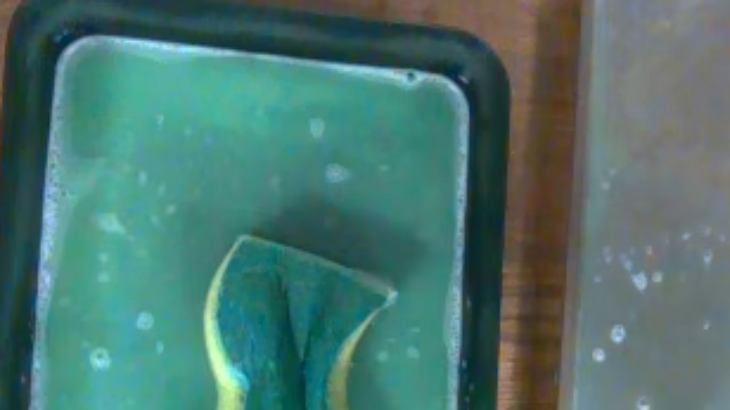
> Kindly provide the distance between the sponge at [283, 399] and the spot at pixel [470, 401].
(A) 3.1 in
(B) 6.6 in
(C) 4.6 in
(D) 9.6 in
A
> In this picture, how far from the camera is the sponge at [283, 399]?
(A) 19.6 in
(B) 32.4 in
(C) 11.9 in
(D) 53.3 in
C
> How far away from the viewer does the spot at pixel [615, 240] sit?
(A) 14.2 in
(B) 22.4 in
A
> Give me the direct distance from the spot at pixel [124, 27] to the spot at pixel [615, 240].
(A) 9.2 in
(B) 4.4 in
A
